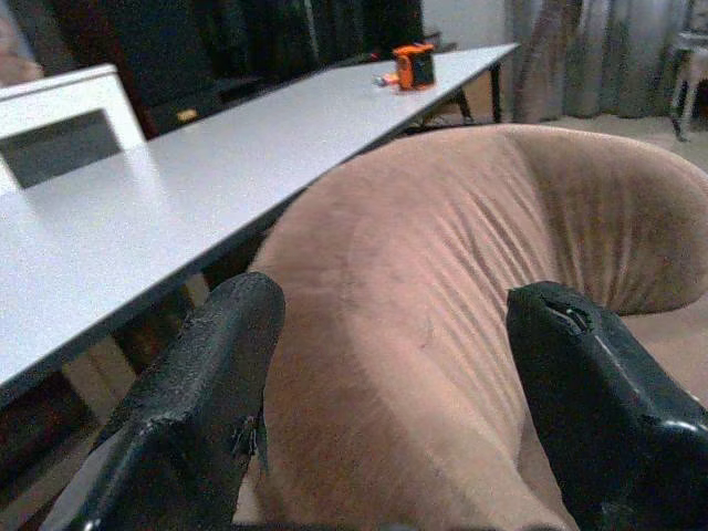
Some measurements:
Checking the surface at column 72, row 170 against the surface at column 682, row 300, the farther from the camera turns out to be the surface at column 72, row 170.
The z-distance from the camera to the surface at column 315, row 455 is 0.28 m.
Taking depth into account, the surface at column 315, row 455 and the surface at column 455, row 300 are 0.27 m apart.
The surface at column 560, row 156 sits 0.69 m from the camera.
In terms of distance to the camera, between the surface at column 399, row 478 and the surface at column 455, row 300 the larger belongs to the surface at column 455, row 300.
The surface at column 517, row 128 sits 0.73 m from the camera.
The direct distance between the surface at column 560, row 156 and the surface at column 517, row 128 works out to 0.08 m.
